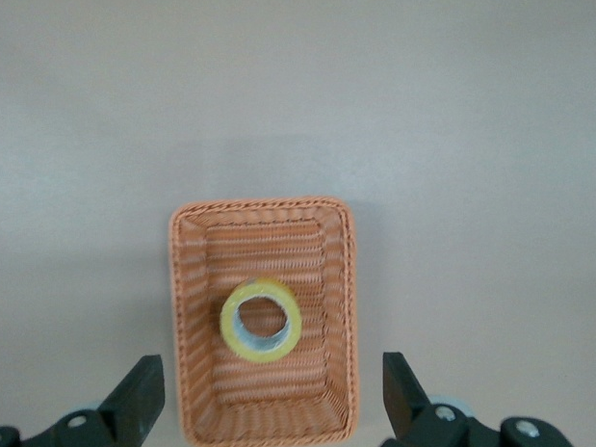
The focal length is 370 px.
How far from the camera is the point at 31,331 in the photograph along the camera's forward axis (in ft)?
1.806

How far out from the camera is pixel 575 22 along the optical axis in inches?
21.62

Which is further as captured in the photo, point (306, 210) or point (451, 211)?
point (451, 211)

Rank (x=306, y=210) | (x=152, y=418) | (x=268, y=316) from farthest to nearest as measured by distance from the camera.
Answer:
(x=268, y=316)
(x=306, y=210)
(x=152, y=418)

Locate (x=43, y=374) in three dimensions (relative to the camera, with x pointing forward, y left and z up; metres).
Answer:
(0.554, 0.382, -0.227)

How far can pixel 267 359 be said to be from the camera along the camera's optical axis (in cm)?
51.4

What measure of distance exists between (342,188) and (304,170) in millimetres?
61

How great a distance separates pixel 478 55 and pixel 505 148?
144 millimetres

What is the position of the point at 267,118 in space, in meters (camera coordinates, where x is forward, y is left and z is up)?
(0.544, 0.045, 0.154)

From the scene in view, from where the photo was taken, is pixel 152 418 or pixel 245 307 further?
pixel 245 307

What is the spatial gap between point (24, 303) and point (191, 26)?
47.6cm

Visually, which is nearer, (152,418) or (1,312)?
(152,418)

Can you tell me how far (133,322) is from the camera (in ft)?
1.821

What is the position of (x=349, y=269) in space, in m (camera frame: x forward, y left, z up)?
(0.496, -0.068, -0.061)

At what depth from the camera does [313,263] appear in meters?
0.555

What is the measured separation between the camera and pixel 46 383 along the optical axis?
21.85 inches

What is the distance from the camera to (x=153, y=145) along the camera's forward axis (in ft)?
1.777

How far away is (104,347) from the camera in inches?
21.87

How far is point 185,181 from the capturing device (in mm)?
546

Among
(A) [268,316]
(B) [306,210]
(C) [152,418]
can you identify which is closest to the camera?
(C) [152,418]

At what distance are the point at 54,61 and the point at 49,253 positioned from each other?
27.9 cm

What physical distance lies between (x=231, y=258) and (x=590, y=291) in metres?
0.554

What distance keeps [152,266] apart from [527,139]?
59.2 centimetres
